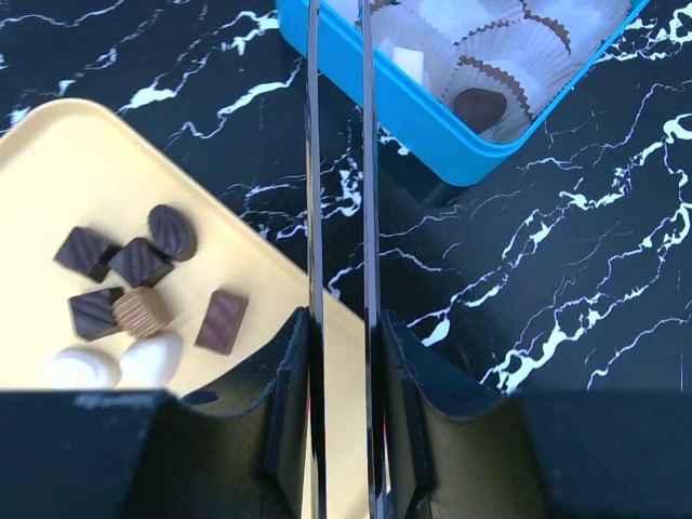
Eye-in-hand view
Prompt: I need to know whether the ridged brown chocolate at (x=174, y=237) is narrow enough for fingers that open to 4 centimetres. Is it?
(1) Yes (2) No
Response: (1)

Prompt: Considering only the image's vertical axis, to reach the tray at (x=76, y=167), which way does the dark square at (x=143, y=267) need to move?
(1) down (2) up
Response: (2)

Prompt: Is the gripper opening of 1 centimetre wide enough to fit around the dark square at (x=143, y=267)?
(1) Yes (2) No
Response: (2)

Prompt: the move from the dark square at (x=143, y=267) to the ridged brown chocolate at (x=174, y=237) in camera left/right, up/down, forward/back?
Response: right by 1.6 centimetres, then up by 1.8 centimetres, then forward by 0.5 centimetres

